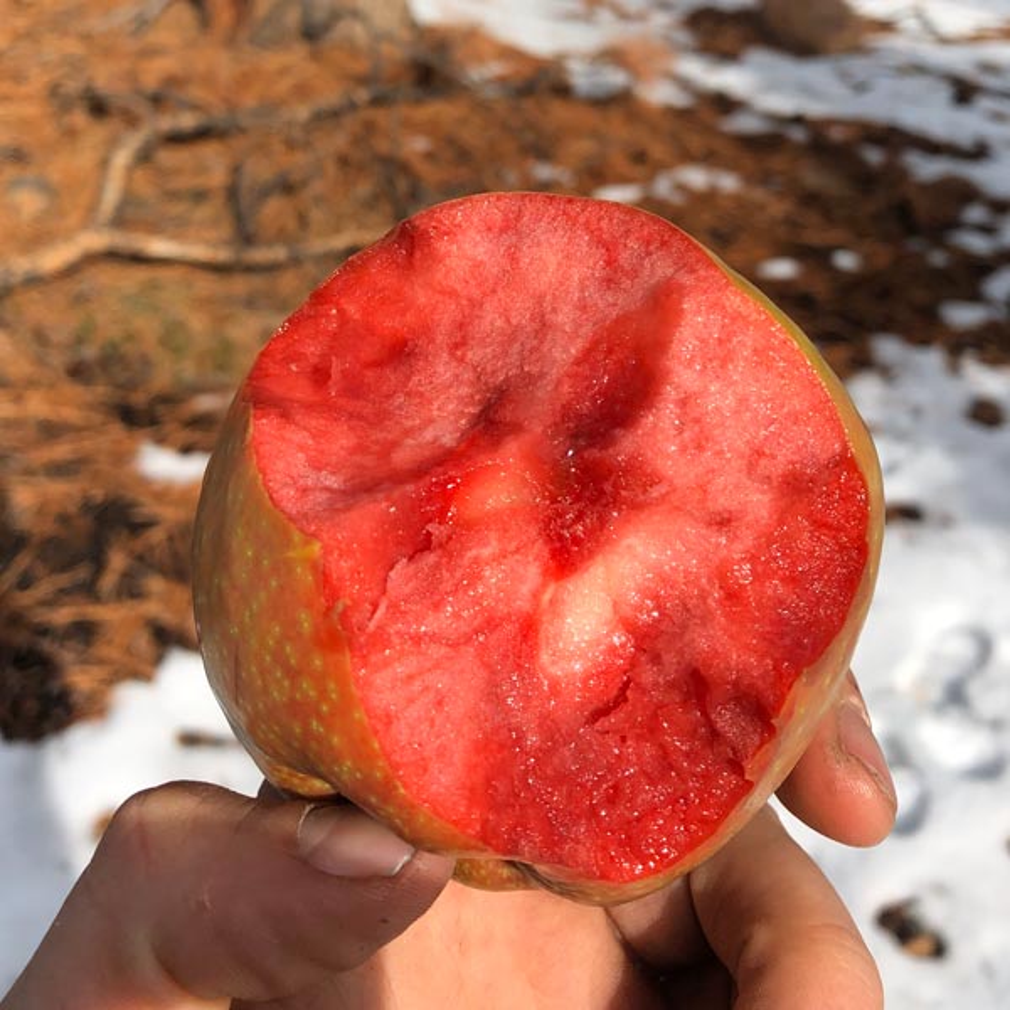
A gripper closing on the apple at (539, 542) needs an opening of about 2.8 inches.
